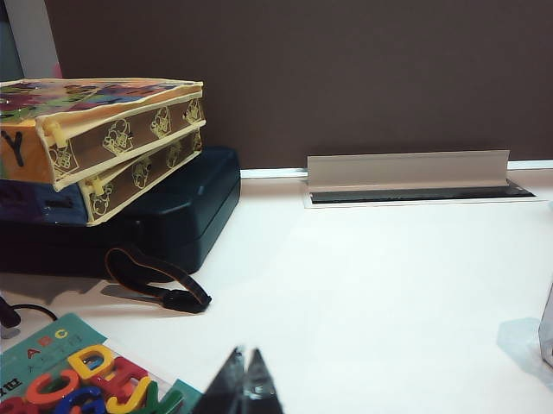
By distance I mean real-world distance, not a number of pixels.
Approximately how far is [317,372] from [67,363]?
19.2cm

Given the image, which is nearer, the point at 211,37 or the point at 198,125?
the point at 198,125

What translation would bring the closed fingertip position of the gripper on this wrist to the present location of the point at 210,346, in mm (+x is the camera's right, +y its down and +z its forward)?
(-58, 88, 263)

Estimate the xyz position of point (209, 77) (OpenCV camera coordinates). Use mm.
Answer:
(-129, -228, 684)

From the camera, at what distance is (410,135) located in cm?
73.6

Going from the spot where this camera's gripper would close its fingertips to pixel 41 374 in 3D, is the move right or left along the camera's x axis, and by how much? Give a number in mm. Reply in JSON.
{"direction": "left", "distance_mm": 166}

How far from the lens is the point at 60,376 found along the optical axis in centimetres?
27.9

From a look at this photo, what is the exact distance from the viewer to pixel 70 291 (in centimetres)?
43.9

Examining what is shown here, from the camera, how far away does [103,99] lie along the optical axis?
1.393 ft

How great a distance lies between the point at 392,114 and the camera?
718mm

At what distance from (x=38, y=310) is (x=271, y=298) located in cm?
24.2

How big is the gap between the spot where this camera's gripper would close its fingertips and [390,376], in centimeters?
26.6

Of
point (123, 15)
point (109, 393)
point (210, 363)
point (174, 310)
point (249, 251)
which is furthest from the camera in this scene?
point (123, 15)

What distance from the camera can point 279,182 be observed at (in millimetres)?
748

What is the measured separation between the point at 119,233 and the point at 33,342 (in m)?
0.136

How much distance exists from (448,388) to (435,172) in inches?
19.21

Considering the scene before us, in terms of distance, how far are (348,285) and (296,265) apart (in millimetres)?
71

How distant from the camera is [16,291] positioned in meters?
0.441

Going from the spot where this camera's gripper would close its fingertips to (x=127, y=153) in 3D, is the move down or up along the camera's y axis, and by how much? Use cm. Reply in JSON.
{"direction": "up", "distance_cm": 9.5}

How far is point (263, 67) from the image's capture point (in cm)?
67.9

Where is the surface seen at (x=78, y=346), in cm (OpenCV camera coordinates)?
(-16.3, 11.0, 31.2)

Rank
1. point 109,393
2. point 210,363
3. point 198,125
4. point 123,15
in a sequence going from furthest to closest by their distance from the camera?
point 123,15, point 198,125, point 210,363, point 109,393

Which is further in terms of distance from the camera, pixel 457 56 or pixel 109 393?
pixel 457 56

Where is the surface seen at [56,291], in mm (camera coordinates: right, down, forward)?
(-253, 94, 439)

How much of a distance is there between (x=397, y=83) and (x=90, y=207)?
1.788ft

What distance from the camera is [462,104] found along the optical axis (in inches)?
28.12

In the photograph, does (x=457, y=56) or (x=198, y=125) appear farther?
(x=457, y=56)
